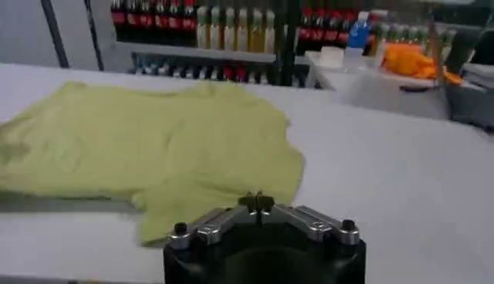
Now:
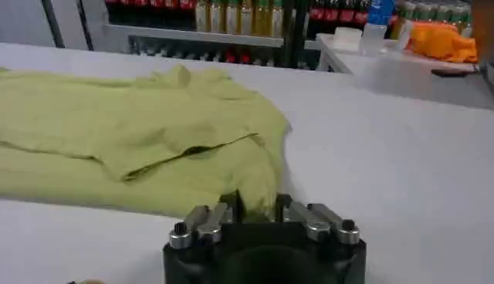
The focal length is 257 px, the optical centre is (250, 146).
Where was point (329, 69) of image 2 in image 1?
[317, 85]
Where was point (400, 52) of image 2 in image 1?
[376, 69]
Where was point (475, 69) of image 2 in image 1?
[434, 84]
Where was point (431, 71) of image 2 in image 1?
[400, 87]
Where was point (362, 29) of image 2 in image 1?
[344, 48]
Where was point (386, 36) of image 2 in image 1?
[364, 53]
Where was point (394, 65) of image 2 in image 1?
[370, 81]
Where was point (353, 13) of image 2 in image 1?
[336, 33]
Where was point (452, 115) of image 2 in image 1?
[411, 123]
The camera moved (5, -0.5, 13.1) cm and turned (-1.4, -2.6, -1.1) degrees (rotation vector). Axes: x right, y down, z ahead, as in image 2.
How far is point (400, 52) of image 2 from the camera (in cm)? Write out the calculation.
Match in image 1: (376, 69)
Lens distortion: small
Corrected for the turn = (376, 69) rotated by (1.4, 2.6, 1.1) degrees = (393, 63)
Disparity in y = 63 - 52 = 11 px
Pixels from centre = 63 - 146 = -83 px
Depth = (focal length * move down - pixels from centre * move ahead) / disparity = (257 * (-0.5) - (-83) * 13.1) / 11 = (-128.5 - (-1087.3)) / 11 = 958.8 / 11 = 87.2 cm
